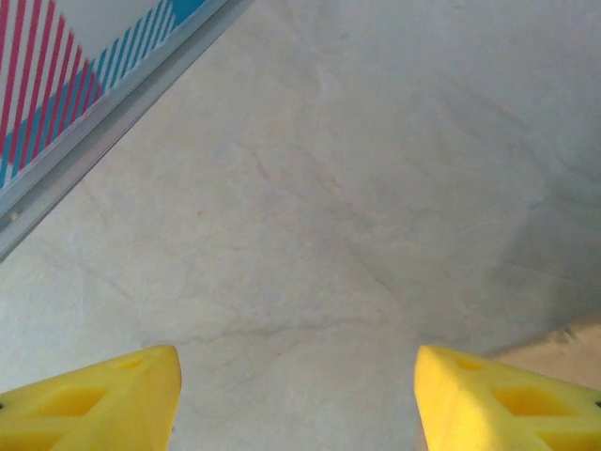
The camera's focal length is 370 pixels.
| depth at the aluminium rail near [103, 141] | 25.6 cm |
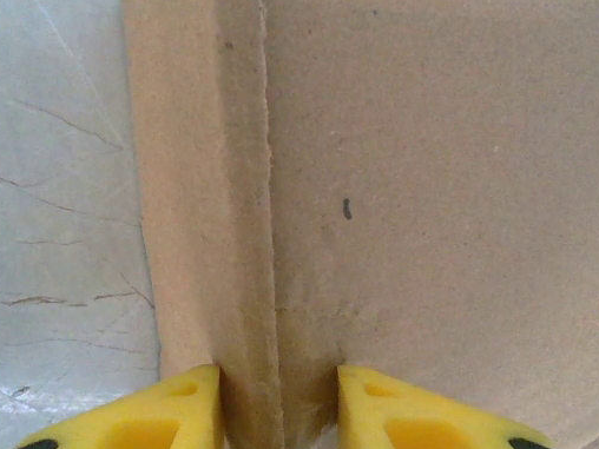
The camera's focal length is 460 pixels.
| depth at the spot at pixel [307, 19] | 8.2 cm |
